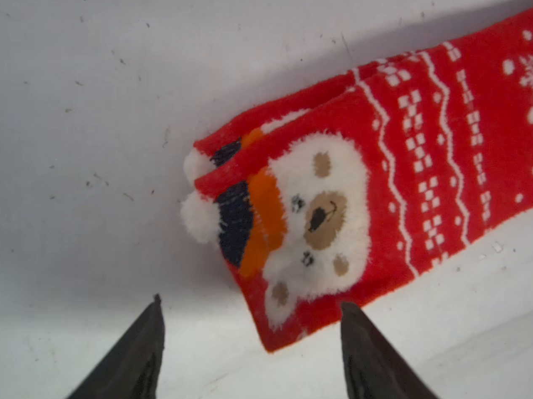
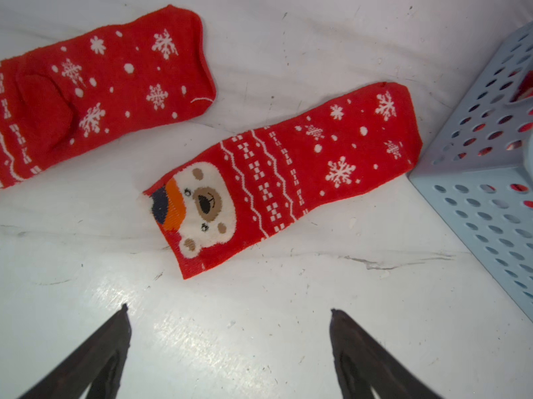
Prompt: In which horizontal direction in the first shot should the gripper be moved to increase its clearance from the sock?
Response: Left

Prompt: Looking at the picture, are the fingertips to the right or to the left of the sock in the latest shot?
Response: Right

